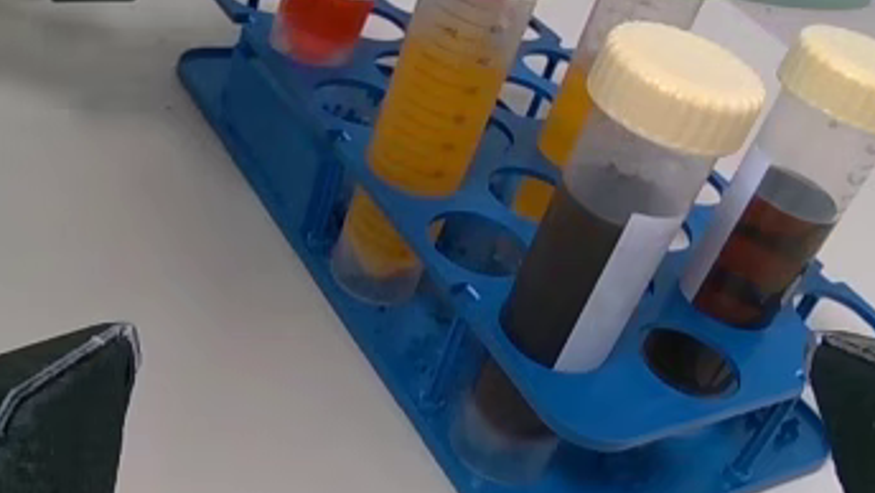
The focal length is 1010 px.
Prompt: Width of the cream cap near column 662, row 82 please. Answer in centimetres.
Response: 3.3 cm

